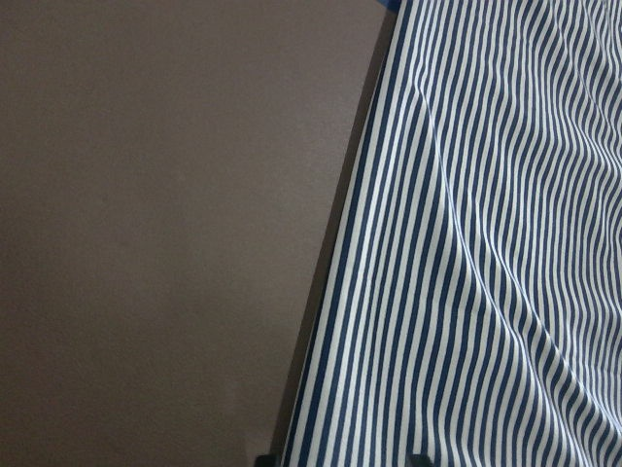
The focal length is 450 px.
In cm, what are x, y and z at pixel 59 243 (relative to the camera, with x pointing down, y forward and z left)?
(0.2, 14.5, 8.1)

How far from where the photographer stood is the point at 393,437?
0.18 meters

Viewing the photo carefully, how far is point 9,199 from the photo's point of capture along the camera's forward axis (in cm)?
14.1

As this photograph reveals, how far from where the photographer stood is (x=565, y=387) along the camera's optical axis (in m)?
0.23

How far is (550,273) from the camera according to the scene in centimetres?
24.7

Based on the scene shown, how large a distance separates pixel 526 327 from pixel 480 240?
1.94 inches

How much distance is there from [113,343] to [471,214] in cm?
17.3

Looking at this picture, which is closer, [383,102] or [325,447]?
[325,447]

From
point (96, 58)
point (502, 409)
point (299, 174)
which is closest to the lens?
point (96, 58)

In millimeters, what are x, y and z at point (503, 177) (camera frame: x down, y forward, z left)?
(-31, 241, -103)

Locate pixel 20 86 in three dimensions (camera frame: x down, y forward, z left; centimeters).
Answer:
(-5.0, 14.9, 9.6)

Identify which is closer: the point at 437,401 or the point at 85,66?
the point at 85,66

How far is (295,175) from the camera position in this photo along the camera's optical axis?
0.621ft

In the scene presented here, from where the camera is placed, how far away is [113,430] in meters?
0.14

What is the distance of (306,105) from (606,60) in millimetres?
234

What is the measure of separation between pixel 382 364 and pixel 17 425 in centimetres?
12.9

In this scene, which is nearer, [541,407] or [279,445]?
[279,445]

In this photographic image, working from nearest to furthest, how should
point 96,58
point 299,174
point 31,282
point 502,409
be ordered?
point 31,282 < point 96,58 < point 299,174 < point 502,409

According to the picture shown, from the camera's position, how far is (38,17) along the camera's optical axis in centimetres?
15.5

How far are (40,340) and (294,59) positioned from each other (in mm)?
147

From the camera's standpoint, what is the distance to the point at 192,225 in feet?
0.54

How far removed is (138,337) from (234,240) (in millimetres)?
48

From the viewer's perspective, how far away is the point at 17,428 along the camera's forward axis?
132mm
